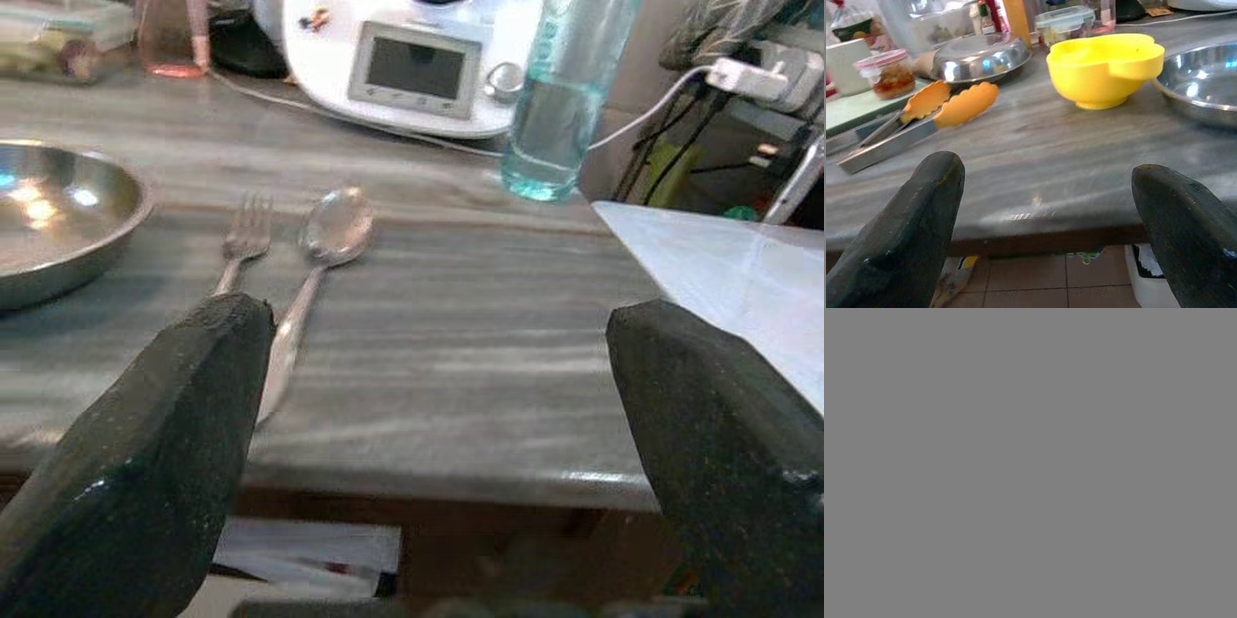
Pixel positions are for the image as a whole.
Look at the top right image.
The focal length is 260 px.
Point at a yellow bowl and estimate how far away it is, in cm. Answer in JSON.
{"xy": [1105, 67], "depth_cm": 22.5}
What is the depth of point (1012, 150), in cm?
22.7
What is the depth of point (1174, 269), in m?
0.07
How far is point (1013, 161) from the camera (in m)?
0.21
